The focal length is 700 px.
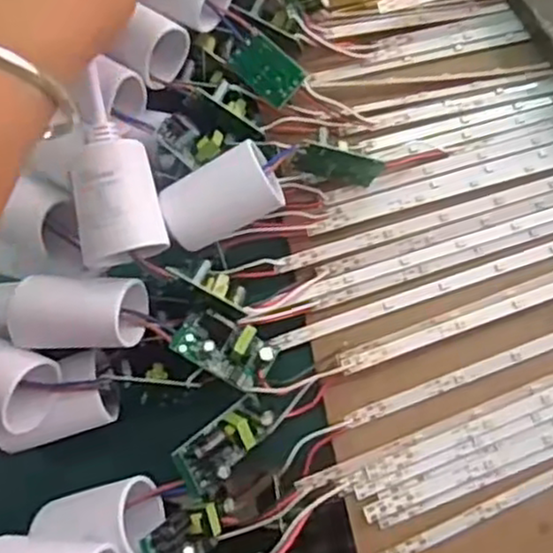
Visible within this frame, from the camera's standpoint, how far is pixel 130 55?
0.949 feet

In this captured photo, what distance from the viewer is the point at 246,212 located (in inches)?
10.87

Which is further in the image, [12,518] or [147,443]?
[147,443]

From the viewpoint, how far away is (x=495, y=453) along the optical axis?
28.2 cm

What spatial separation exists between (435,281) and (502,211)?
4.2 cm

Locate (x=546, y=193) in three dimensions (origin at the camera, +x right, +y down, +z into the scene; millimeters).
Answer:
(118, -36, 293)

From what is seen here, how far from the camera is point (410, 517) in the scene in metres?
0.28

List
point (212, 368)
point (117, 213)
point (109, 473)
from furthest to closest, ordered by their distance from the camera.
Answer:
1. point (109, 473)
2. point (212, 368)
3. point (117, 213)

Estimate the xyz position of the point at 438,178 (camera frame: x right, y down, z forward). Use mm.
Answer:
(73, -44, 304)

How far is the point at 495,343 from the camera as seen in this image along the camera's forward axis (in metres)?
0.29

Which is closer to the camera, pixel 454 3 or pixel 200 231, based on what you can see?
pixel 200 231

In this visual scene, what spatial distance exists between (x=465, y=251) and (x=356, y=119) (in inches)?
3.00

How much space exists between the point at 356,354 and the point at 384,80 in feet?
0.41

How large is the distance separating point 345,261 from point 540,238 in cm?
8.5

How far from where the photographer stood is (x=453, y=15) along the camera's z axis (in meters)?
0.31

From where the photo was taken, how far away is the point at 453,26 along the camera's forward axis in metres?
0.31

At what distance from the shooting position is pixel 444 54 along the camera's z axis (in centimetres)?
31.3

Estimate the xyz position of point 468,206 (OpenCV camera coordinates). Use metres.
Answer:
(0.084, -0.031, 0.298)

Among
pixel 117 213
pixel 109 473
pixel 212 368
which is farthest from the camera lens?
pixel 109 473

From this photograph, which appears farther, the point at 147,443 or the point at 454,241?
the point at 147,443

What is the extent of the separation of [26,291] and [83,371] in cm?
4.1

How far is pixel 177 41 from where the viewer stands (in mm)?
295

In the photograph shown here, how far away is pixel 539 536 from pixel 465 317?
3.38 inches
